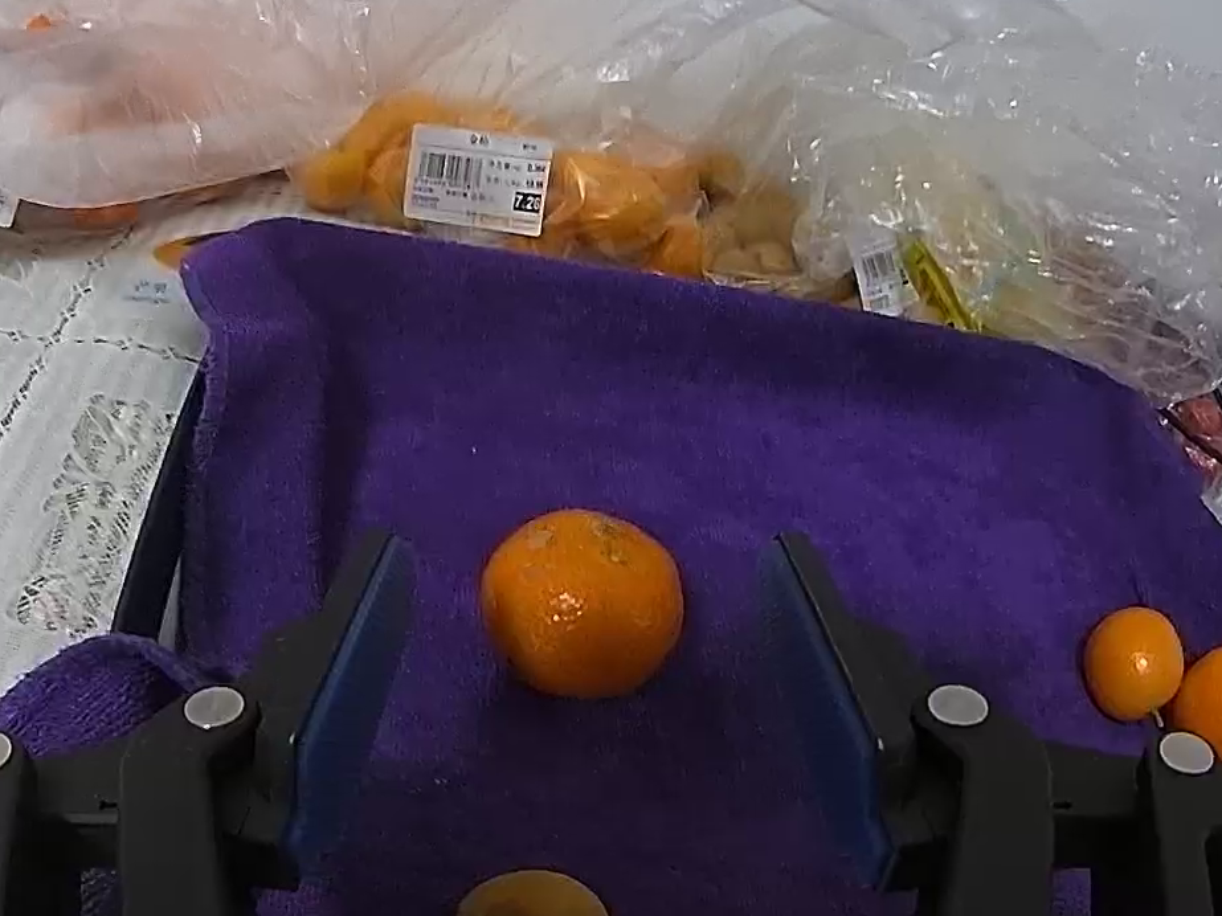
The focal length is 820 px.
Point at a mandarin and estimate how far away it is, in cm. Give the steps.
Position in the image: (583, 602)
Endpoints: (479, 604), (683, 604)
Apparent span = 683 - 479 = 204 px
Real span: about 4.2 cm
Depth = focal length * real span / apparent span = 820 * 4.2 / 204 = 16.9 cm
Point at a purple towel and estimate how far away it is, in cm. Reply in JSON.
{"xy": [732, 430], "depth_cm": 25.8}
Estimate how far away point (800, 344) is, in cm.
26.9
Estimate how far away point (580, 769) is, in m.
0.152
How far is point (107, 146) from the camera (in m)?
0.213
